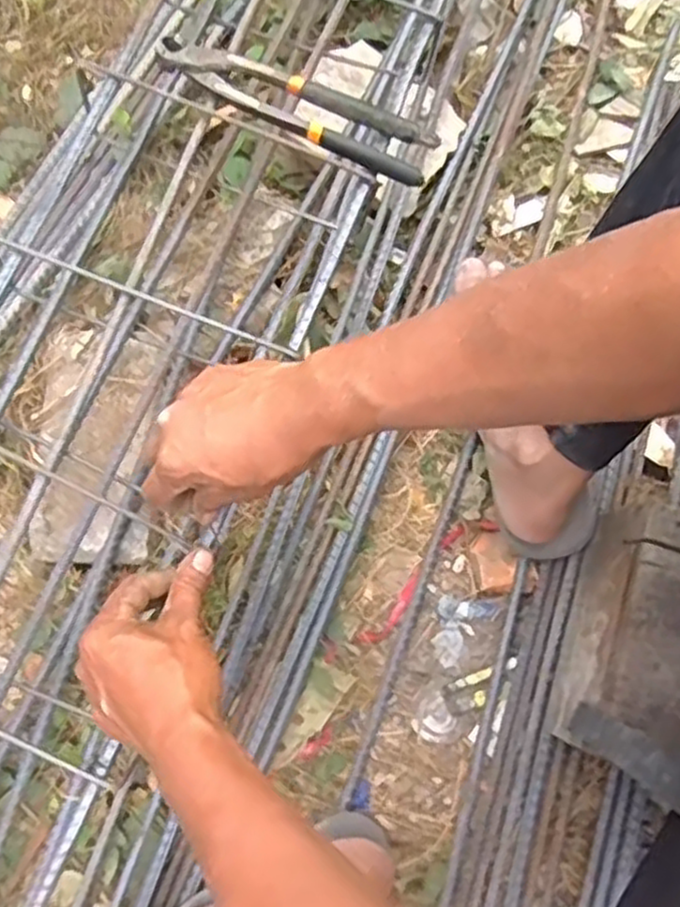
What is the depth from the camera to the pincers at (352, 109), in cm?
56.1
